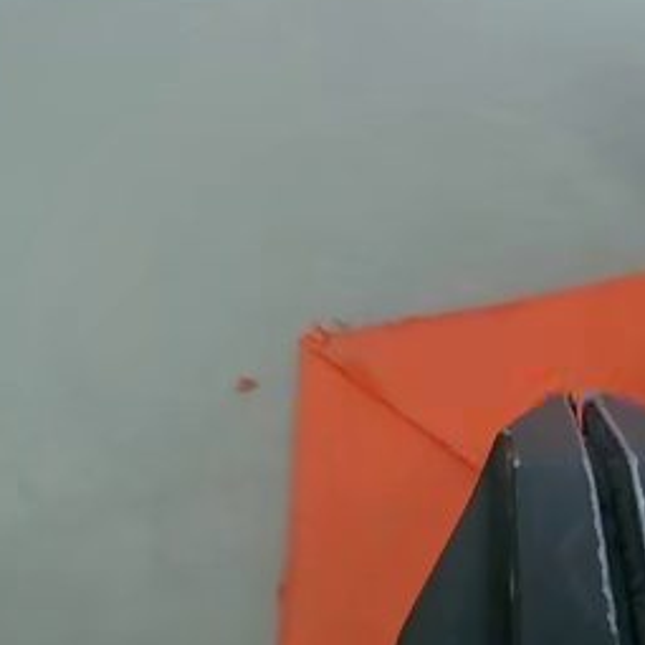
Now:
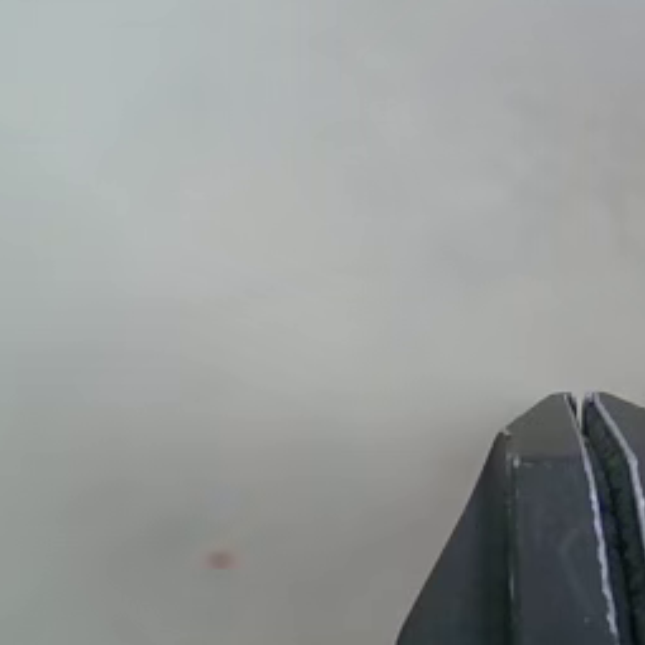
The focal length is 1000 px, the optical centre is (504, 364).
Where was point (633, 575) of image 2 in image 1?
on the gripper
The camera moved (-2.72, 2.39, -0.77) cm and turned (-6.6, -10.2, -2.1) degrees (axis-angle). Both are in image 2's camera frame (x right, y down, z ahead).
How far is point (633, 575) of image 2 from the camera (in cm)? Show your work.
In image 1: it moves with the camera, so can't triangulate
Depth by eye ≈ 6.6 cm
